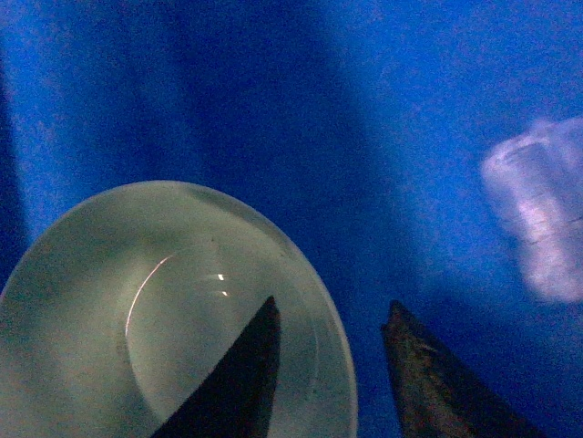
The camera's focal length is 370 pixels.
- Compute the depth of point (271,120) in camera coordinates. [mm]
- 158 millimeters, roughly.
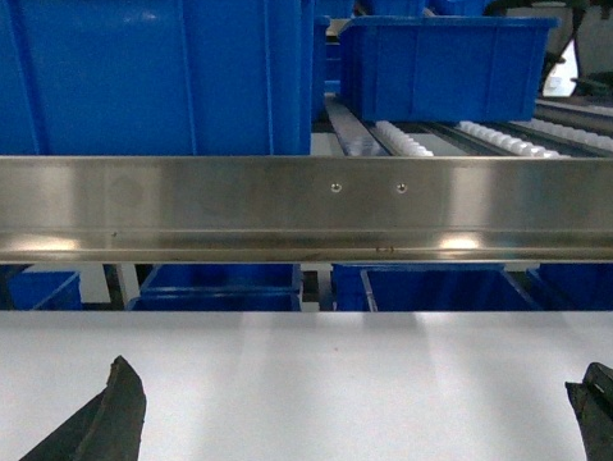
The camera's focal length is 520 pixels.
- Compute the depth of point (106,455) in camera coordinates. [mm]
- 83 millimeters, roughly.
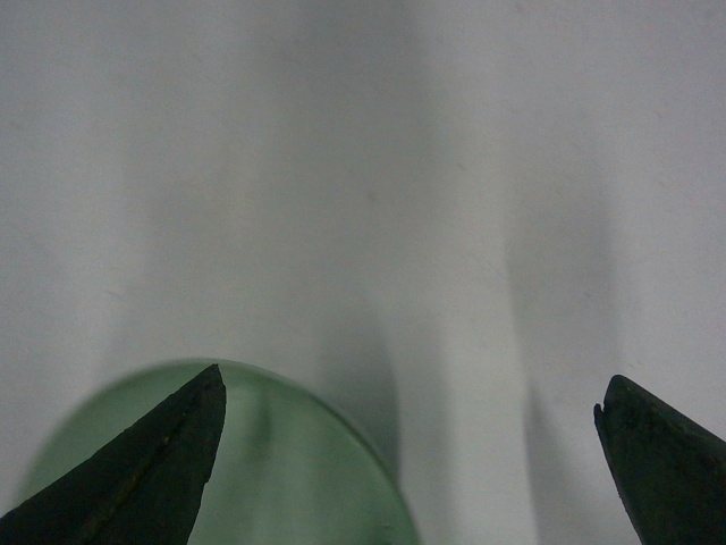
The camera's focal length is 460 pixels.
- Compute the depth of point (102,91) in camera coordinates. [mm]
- 198 millimeters, roughly.
